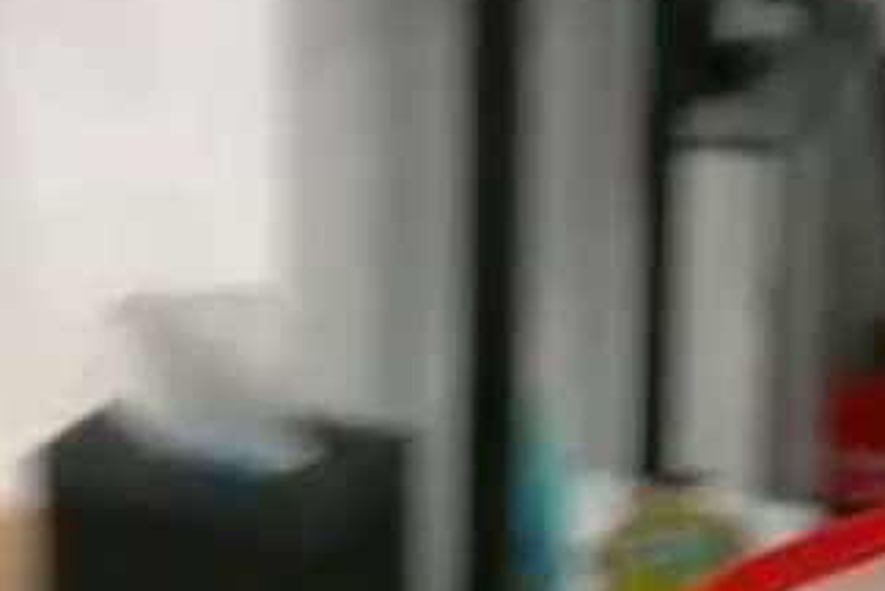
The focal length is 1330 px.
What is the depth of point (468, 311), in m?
0.932
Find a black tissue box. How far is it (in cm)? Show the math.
Location: (223, 575)
Opposite edges: (47, 556), (403, 579)
Size in the image = √((403 − 47)² + (579 − 556)²) = 357 px
True size ≈ 20.9 cm
Distance from the camera = focal length × true size ÷ size in the image = 1330 × 20.9 ÷ 357 = 77.9 cm
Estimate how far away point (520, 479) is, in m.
0.953
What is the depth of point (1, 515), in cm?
94.2
